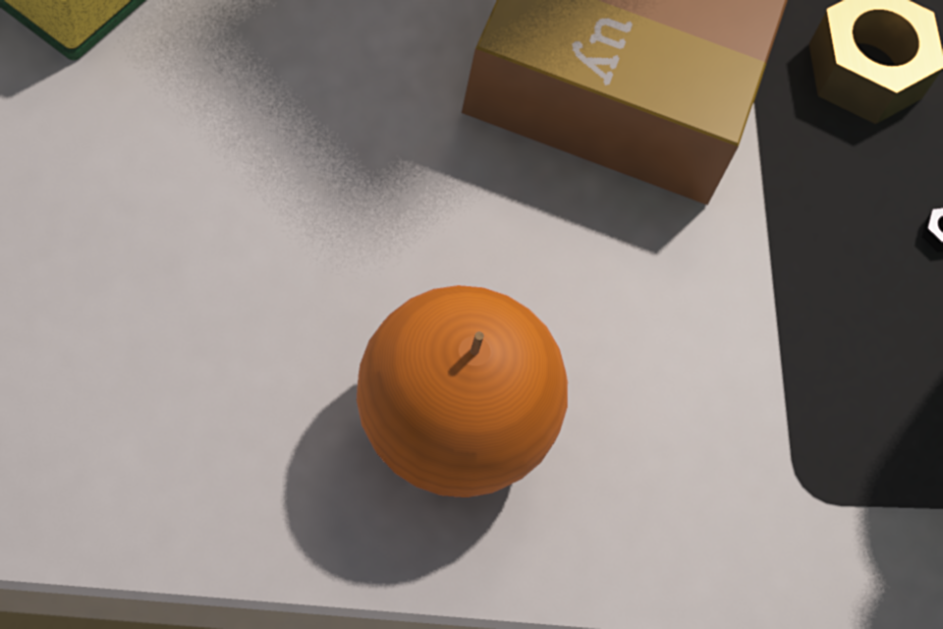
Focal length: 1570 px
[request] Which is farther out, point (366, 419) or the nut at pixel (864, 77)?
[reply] The nut at pixel (864, 77)
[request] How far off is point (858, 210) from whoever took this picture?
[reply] About 20.9 inches
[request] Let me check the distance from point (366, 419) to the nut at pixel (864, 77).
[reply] About 8.5 inches
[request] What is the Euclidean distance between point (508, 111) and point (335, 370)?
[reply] About 4.2 inches
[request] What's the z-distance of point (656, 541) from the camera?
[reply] About 18.6 inches
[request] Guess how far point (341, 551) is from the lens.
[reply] About 18.0 inches
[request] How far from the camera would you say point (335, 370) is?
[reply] About 19.0 inches
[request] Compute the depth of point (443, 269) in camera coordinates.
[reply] About 19.8 inches
